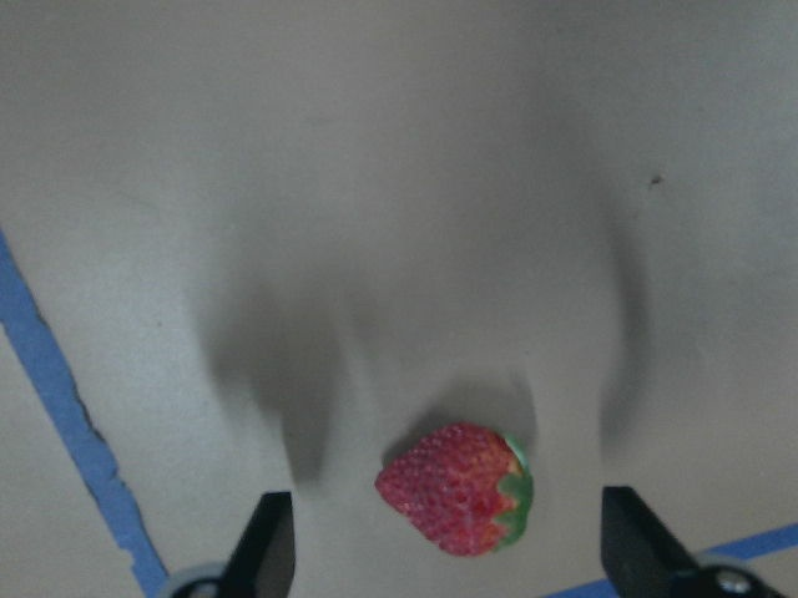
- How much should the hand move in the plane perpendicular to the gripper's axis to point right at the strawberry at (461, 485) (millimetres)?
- right 2 mm, up 17 mm
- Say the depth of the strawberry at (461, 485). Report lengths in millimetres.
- approx. 136 mm
